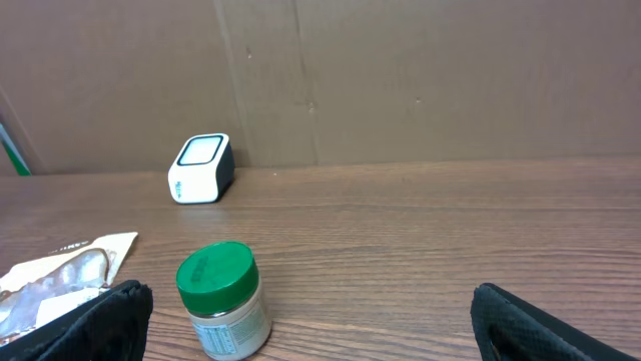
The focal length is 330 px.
distance from camera to the green lid?
A) 6 inches B) 10 inches C) 17 inches
B) 10 inches
How much do the fingers need to go left or right to get in line with the green lid?
A) left: 3 inches B) right: 3 inches
A) left: 3 inches
